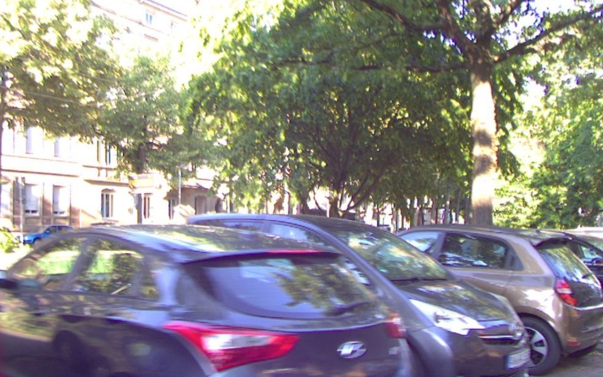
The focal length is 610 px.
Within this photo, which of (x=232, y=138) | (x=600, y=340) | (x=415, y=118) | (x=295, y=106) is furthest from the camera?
(x=415, y=118)

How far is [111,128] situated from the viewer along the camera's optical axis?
3152 centimetres

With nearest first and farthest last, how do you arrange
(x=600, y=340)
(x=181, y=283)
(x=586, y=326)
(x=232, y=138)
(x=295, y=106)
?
(x=181, y=283) → (x=586, y=326) → (x=600, y=340) → (x=295, y=106) → (x=232, y=138)

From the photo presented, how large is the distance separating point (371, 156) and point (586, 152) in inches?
902

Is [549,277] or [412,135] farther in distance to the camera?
[412,135]

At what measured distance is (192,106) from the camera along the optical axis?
17402mm

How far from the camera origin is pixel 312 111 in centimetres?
1431

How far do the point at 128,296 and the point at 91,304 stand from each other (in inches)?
12.9

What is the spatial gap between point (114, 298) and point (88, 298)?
0.29 metres

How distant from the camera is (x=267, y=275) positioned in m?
3.39

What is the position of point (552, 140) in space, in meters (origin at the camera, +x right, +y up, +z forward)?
(15.95, 2.90, 42.94)

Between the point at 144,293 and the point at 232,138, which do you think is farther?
the point at 232,138

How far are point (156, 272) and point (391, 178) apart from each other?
62.7ft

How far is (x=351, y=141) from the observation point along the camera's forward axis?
19.1 m

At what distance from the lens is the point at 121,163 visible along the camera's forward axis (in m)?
39.6

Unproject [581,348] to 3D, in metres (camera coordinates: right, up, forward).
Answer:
(3.30, -1.86, 7.79)

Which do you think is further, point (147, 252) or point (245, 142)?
point (245, 142)

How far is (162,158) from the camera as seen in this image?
32233 mm

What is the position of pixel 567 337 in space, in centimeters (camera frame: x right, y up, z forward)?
(270, -149, 672)

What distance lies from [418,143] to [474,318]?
13.6m

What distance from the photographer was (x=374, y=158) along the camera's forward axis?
762 inches

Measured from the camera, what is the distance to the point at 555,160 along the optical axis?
4063cm

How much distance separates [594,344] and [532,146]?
37.4 metres
